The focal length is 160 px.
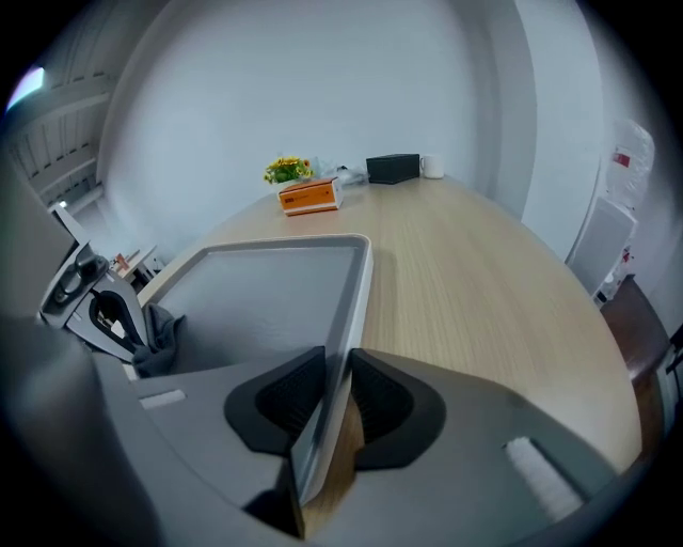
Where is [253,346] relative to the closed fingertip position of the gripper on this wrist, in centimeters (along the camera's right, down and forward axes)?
(-7.5, 1.8, 2.5)

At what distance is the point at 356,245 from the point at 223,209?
130.2 cm

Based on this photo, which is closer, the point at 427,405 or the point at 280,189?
the point at 427,405

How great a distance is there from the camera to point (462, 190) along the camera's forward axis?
40.6 cm

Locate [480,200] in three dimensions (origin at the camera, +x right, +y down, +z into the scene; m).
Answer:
(0.373, -0.190, 0.333)

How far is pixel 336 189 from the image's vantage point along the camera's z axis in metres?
0.39

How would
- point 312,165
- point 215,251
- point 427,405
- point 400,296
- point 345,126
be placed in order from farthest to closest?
point 312,165
point 345,126
point 215,251
point 400,296
point 427,405

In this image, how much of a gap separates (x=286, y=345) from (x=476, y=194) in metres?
0.59

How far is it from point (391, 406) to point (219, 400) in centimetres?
7.4

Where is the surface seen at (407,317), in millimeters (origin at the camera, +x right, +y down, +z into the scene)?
(60, 43, 139)

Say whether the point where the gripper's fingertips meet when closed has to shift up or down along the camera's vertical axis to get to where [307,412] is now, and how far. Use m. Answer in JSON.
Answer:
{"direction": "down", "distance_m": 0.034}

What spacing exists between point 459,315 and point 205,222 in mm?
1691

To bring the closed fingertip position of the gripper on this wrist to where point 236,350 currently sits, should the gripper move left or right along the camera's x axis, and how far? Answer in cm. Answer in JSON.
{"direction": "left", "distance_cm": 9.5}

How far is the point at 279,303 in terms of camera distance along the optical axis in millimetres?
156

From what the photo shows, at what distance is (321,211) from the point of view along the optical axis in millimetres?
408

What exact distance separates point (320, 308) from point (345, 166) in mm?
816

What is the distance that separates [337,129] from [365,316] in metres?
0.86

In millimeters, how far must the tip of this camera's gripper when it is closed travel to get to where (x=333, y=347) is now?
19

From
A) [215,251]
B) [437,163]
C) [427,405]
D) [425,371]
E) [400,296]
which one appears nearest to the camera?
[427,405]

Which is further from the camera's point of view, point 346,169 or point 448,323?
point 346,169

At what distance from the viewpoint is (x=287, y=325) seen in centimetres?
14.0

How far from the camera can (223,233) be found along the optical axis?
0.47m

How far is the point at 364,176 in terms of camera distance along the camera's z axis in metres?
0.62

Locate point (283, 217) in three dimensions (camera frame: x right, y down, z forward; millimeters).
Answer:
(-170, -155, 439)

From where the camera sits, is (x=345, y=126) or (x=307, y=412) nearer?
(x=307, y=412)

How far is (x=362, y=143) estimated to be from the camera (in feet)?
2.12

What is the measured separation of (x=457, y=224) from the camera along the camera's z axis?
0.829 ft
